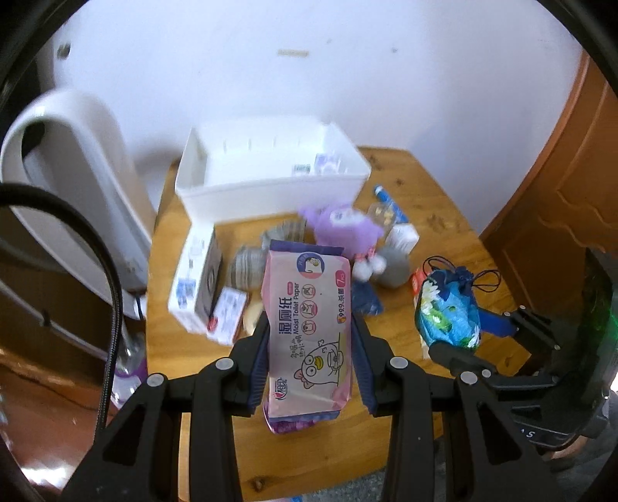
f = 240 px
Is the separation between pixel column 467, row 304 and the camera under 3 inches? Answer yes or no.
no
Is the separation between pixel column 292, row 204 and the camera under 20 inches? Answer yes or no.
yes
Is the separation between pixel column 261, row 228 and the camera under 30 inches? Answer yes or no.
yes
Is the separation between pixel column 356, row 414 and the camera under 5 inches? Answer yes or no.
no
